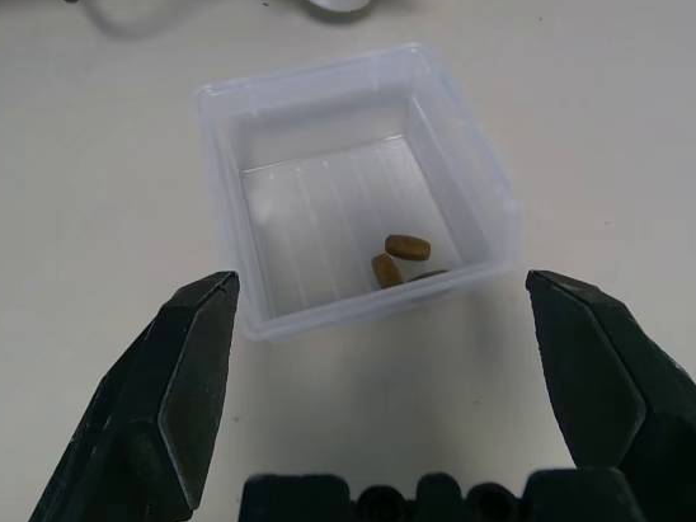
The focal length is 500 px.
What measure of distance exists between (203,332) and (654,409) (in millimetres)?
79

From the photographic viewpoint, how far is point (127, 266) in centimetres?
22.4

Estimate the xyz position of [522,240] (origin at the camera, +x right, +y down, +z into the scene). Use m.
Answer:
(0.077, -0.009, 0.223)

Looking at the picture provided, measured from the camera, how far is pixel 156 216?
0.779 ft

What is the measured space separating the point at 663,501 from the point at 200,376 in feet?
0.264

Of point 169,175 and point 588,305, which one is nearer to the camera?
point 588,305

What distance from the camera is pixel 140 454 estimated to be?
7.4cm

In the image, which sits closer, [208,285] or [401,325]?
[208,285]

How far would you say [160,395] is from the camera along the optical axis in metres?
0.078

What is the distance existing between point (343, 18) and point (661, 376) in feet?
0.969

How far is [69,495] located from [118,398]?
0.053ft

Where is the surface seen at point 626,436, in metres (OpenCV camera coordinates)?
(0.045, 0.028, 0.080)

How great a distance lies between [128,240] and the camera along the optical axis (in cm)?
23.1

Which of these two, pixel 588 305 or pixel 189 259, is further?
pixel 189 259

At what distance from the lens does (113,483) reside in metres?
0.069

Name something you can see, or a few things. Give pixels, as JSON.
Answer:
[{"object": "box", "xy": [313, 210]}]

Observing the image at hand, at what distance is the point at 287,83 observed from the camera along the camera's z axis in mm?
222

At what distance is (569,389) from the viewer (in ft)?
0.335
